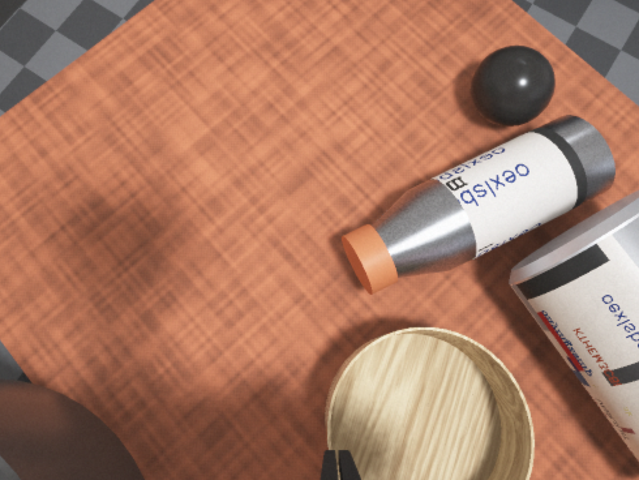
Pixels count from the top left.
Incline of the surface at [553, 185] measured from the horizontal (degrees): 25
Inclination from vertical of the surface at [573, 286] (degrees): 39
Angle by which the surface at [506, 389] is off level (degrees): 89
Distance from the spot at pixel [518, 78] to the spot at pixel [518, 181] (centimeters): 5.3
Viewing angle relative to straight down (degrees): 12
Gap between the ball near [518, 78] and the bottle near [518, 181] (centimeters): 0.6
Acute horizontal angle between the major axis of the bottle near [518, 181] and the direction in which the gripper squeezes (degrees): 26
